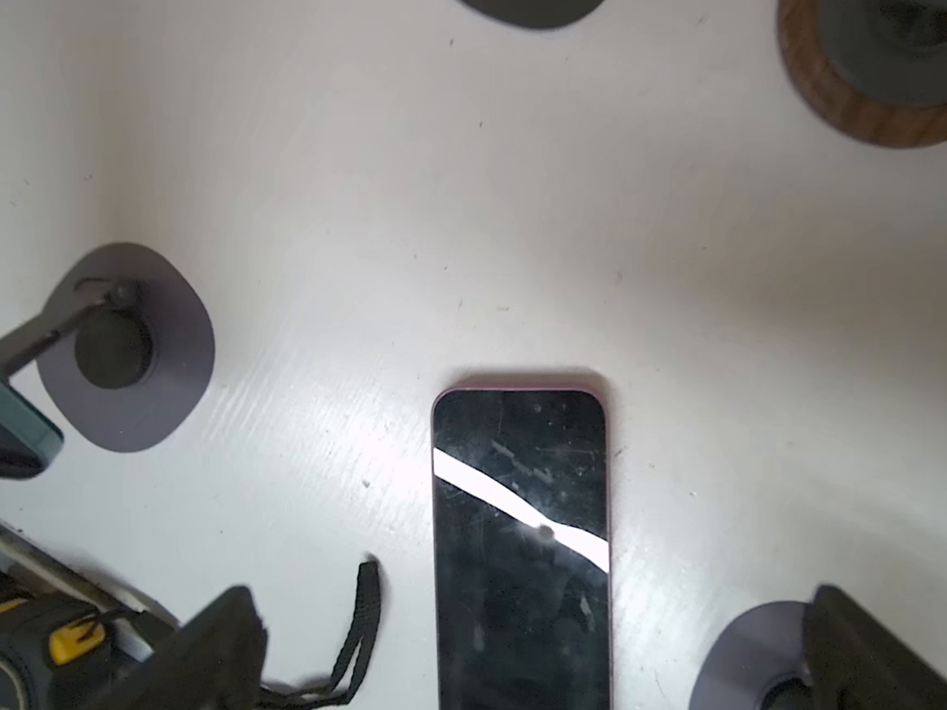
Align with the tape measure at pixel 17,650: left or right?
Left

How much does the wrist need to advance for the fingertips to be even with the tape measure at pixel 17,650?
6.9 cm

